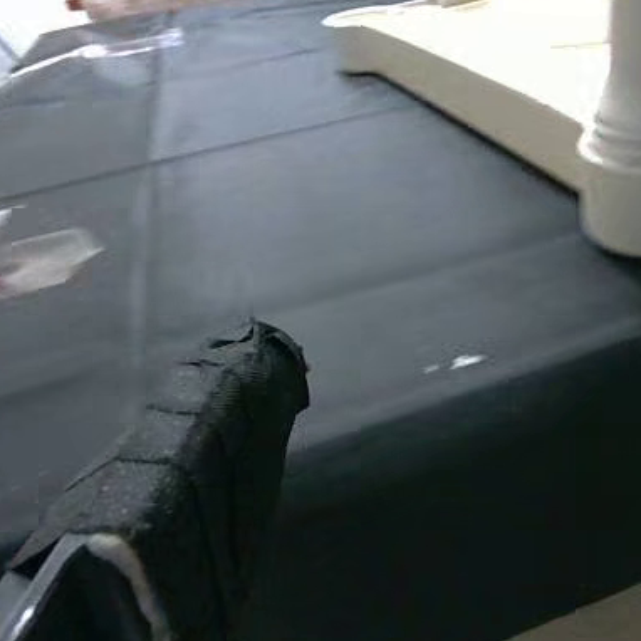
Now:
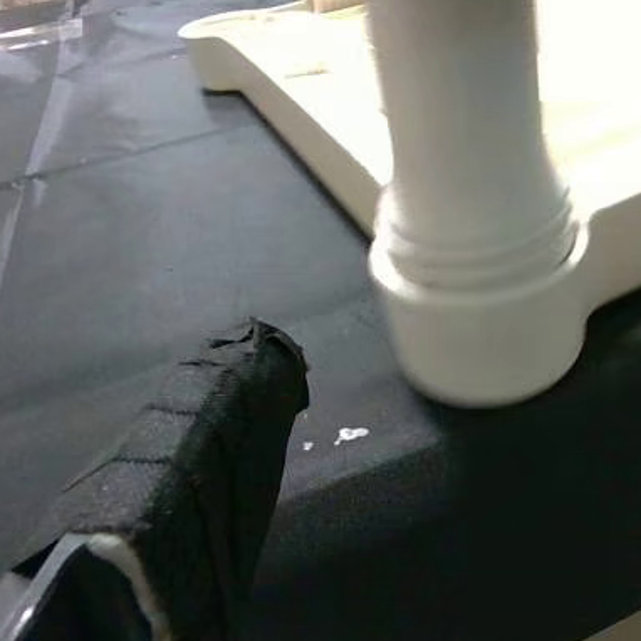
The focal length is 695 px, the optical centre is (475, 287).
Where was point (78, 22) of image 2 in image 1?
[176, 31]
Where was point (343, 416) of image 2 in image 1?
[459, 348]
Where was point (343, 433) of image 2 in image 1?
[459, 360]
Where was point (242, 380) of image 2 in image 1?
on the gripper
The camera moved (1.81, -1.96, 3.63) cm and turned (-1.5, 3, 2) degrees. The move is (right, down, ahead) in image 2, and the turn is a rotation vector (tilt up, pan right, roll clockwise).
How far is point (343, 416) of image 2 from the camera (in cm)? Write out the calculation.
In image 1: (459, 348)
Lens distortion: small
Without the rotation = (459, 348) rotated by (1.5, -3, -2) degrees = (424, 331)
Parallax in y = 331 - 416 = -85 px
Pixels from centre = 331 - 287 = 44 px
Depth = (focal length * move down - pixels from centre * move ahead) / parallax = (695 * (-1.96) - 44 * 3.63) / (-85) = (-1362.2 - 159.72) / (-85) = -1521.92 / (-85) = 17.9 cm
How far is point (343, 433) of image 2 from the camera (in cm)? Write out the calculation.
In image 1: (459, 360)
Lens distortion: small
Without the rotation = (459, 360) rotated by (1.5, -3, -2) degrees = (425, 343)
Parallax in y = 343 - 433 = -90 px
Pixels from centre = 343 - 287 = 56 px
Depth = (focal length * move down - pixels from centre * move ahead) / parallax = (695 * (-1.96) - 56 * 3.63) / (-90) = (-1362.2 - 203.28) / (-90) = -1565.48 / (-90) = 17.4 cm
